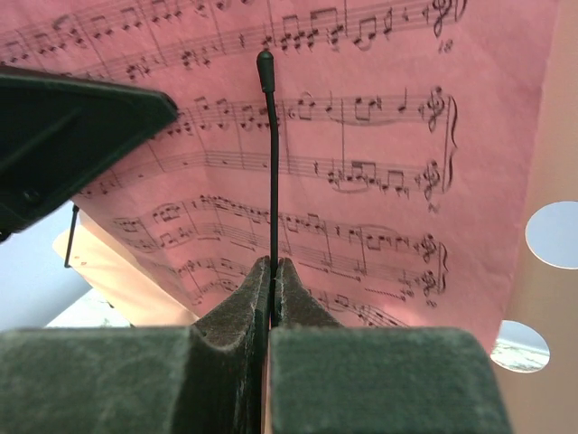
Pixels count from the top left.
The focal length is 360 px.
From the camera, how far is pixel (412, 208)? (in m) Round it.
0.11 m.

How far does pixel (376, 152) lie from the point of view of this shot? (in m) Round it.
0.11 m.

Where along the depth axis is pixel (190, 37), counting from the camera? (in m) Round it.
0.13 m.

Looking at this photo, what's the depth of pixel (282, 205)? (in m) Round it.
0.15 m.

